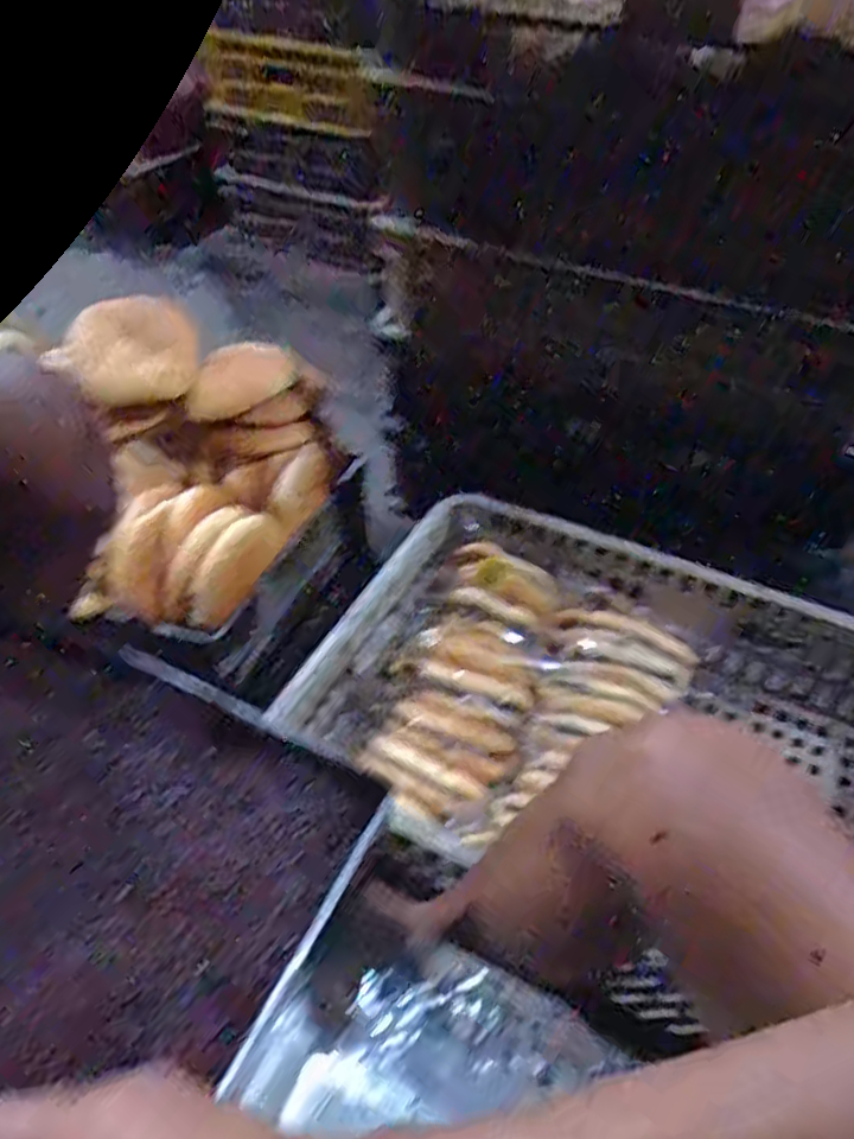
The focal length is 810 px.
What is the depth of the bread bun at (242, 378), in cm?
92.8
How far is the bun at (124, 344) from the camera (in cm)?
90.3
